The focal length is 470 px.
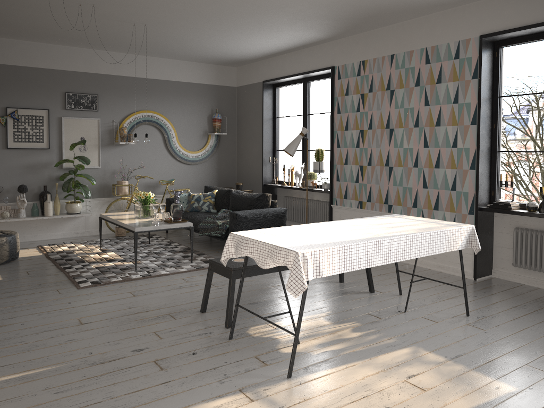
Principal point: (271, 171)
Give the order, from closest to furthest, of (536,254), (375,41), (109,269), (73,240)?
(536,254)
(109,269)
(375,41)
(73,240)

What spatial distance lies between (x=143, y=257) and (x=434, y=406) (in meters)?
4.26

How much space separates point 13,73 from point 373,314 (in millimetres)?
6116

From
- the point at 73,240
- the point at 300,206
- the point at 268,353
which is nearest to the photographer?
the point at 268,353

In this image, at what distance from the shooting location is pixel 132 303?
425cm

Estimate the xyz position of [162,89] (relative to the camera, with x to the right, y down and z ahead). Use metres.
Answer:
(-1.93, -1.45, 8.25)

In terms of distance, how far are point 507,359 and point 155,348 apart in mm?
2392

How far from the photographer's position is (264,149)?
836cm

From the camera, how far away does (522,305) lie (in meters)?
4.25

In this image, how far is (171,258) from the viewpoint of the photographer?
595 centimetres

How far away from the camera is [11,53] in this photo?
6.89 metres

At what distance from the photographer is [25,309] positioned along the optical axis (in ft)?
13.3

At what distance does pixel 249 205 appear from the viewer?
21.9 ft

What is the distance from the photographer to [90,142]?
757 centimetres

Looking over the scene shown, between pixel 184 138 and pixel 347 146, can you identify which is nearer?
pixel 347 146

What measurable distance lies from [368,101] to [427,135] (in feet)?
3.48

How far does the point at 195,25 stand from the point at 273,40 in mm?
1289

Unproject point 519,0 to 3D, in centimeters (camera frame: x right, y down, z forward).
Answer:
(246, -170, 467)

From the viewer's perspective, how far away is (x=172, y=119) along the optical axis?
330 inches

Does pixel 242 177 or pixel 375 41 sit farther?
pixel 242 177

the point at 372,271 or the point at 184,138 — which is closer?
the point at 372,271

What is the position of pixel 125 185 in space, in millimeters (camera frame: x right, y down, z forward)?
(-2384, 225, 7657)

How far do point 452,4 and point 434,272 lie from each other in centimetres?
300
